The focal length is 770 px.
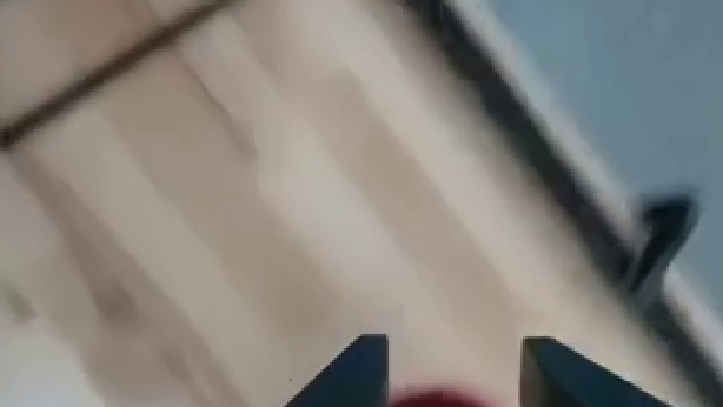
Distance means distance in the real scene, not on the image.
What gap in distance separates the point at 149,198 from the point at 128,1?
115 mm

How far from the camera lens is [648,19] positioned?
4.979ft

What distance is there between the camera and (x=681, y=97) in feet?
4.933

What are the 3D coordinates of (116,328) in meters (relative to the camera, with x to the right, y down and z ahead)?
(-0.130, 0.067, 0.413)

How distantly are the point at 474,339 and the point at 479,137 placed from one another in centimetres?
12.4

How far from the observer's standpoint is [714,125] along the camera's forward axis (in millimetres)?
1509

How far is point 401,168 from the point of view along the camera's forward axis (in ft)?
1.509

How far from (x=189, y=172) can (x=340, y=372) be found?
360 mm

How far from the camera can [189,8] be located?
1.491 feet

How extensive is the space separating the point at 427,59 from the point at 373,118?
0.173 feet

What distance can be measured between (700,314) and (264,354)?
26.9cm

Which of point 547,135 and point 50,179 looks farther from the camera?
point 547,135

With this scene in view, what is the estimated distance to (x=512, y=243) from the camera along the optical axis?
18.23 inches

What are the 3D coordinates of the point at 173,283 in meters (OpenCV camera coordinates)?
(-0.102, 0.044, 0.423)

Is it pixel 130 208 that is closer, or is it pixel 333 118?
pixel 130 208

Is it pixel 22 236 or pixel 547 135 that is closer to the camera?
pixel 22 236

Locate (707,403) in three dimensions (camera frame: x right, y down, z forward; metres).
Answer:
(0.216, 0.125, 0.461)

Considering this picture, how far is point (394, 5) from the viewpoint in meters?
0.481

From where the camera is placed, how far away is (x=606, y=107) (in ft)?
4.787

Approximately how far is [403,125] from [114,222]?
175mm

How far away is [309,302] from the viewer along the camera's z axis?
17.11 inches
